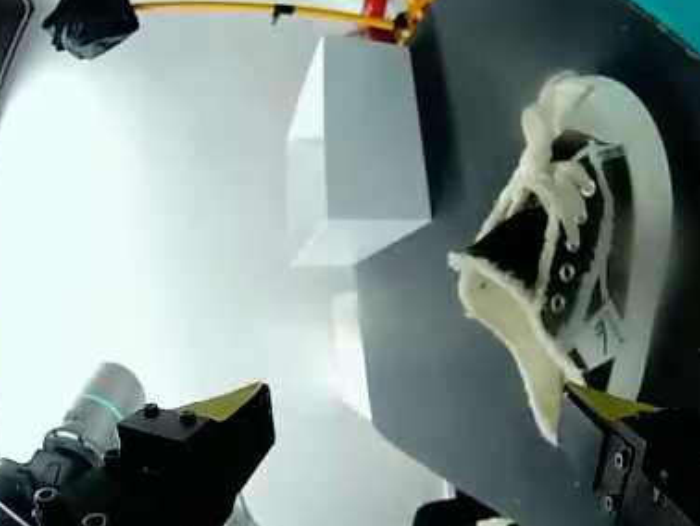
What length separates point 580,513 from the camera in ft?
0.83

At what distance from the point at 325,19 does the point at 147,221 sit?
4.447 ft

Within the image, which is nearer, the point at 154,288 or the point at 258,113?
the point at 154,288

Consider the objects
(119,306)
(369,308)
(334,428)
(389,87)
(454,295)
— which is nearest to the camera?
(454,295)

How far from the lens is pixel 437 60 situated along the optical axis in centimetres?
46.7

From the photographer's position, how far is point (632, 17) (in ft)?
0.60

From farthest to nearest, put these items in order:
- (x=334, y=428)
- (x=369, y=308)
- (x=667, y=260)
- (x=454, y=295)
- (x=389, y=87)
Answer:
(x=334, y=428), (x=369, y=308), (x=389, y=87), (x=454, y=295), (x=667, y=260)

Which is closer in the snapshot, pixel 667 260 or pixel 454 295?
pixel 667 260

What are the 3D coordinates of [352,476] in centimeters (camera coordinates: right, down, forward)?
(-2.2, 94.8, 156.3)

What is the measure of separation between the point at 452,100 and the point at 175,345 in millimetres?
1401

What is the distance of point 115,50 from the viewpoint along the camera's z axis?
1513 mm

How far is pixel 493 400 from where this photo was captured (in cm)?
38.9

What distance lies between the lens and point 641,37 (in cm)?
18.2

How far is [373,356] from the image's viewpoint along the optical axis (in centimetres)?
77.7

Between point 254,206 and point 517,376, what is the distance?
55.79 inches

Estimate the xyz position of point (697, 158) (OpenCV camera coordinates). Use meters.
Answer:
(0.206, -0.064, 0.161)

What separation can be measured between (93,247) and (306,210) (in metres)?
1.13

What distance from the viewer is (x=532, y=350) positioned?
0.26 metres

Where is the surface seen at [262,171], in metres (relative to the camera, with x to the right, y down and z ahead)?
(-0.386, -0.387, 1.628)

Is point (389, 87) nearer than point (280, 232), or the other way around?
point (389, 87)

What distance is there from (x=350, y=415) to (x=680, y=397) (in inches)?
61.04

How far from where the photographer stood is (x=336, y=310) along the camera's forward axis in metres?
1.60

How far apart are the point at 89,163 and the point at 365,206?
61.06 inches
